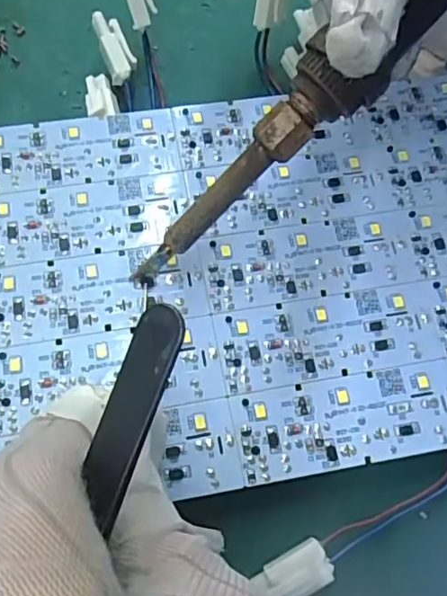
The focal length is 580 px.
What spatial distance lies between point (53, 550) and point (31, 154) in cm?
12.7

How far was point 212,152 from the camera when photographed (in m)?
0.184

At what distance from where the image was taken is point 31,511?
0.092 meters

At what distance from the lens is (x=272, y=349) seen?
16.7 centimetres

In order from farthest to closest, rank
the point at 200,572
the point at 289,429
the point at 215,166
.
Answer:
the point at 215,166 → the point at 289,429 → the point at 200,572

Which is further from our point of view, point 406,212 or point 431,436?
point 406,212

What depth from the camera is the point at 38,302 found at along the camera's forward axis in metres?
0.164

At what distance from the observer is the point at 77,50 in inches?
8.57

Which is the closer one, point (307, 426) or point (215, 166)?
point (307, 426)

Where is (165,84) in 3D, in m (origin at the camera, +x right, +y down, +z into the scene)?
(-0.023, -0.084, 0.220)

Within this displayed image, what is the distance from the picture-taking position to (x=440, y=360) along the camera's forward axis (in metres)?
0.171

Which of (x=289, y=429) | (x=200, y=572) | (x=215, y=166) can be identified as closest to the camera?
(x=200, y=572)

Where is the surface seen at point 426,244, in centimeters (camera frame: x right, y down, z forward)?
(6.3, -1.7, 18.2)

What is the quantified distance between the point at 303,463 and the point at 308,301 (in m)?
0.046

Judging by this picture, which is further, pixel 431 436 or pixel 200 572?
pixel 431 436

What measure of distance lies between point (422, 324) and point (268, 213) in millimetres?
57

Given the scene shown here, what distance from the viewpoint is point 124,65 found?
20.3 cm

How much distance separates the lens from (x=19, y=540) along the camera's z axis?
3.44 inches

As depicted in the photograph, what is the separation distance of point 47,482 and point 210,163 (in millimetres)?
116

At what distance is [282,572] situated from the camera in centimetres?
15.2

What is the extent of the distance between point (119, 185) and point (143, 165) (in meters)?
0.010

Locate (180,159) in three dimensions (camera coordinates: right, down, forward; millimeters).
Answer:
(-14, -45, 182)

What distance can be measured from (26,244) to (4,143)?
36mm
